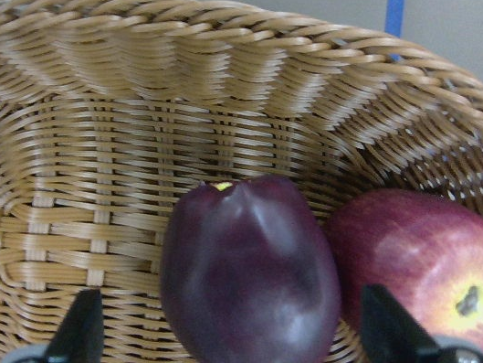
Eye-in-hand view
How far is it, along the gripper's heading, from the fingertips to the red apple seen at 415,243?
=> 0.5 inches.
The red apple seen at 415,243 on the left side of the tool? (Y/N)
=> N.
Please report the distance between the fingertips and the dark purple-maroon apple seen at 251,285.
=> 0.4 inches.
